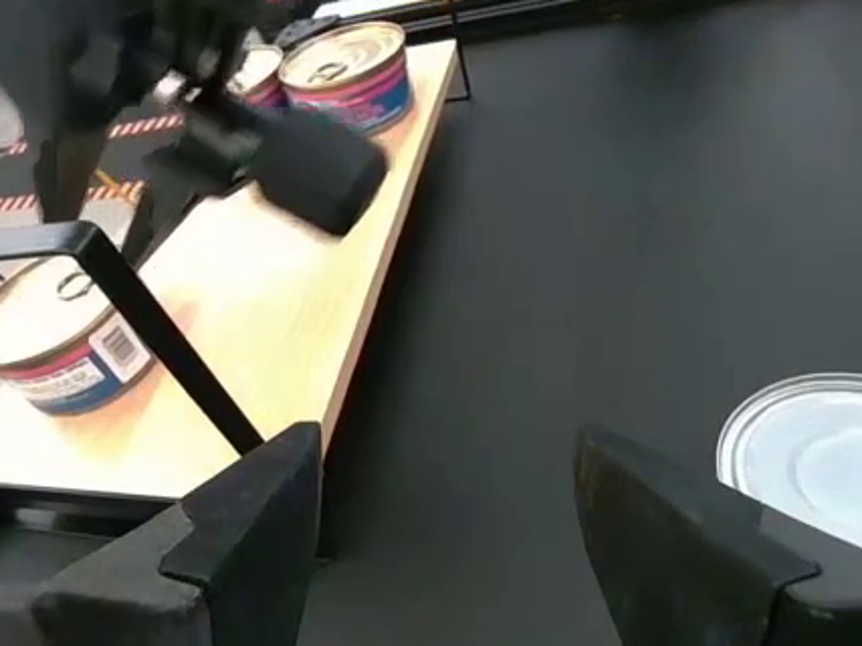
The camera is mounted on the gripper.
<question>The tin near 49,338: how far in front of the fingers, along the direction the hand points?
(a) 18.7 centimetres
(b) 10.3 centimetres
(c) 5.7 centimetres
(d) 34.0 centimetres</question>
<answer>a</answer>
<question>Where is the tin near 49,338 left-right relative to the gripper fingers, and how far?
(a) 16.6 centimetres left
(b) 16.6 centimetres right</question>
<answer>a</answer>
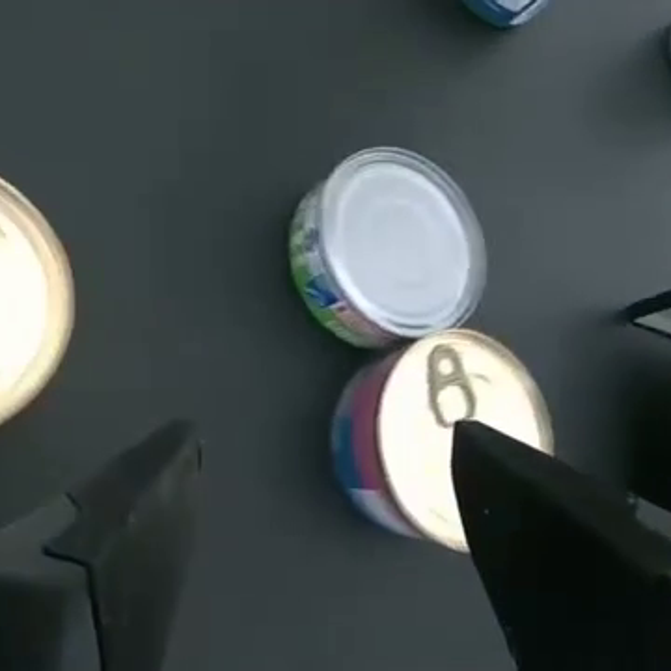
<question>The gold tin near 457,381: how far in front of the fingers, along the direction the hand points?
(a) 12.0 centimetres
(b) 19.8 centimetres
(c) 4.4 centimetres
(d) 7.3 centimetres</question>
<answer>a</answer>
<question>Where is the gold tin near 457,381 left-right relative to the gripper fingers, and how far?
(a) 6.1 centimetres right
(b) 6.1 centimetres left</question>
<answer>a</answer>
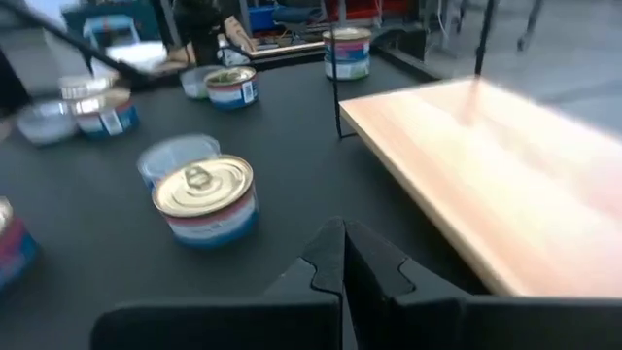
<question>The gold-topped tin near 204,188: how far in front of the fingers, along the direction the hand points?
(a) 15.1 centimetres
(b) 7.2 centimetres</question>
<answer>a</answer>
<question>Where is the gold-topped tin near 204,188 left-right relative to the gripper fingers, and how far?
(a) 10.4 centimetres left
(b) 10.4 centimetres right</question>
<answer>a</answer>
